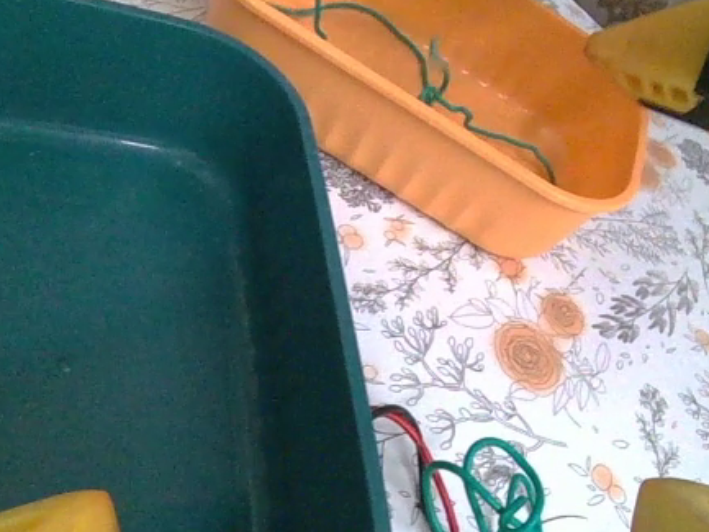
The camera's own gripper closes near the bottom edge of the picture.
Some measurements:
- the teal tray at (333,269) sideways correction: 0.5 inches to the left
- end effector lateral offset to the orange tray at (474,202): 2.0 inches to the right
- tool tip to the teal tray at (333,269) along axis: 4.8 inches
- axial distance tip to the orange tray at (474,202): 9.0 inches
